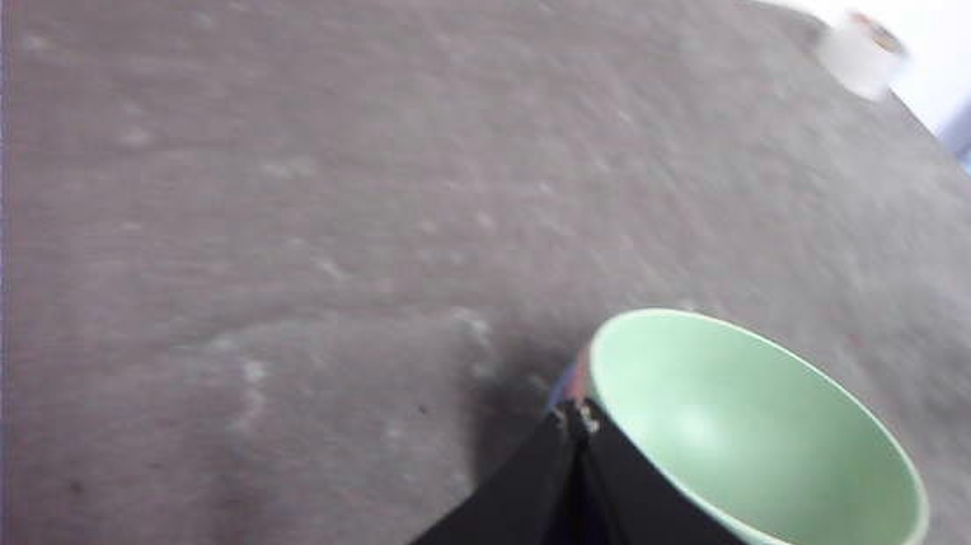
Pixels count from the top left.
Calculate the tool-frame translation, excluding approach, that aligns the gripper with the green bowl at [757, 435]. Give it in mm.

Right by 93 millimeters and down by 153 millimeters

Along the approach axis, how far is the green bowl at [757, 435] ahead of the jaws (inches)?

About 9.4 inches

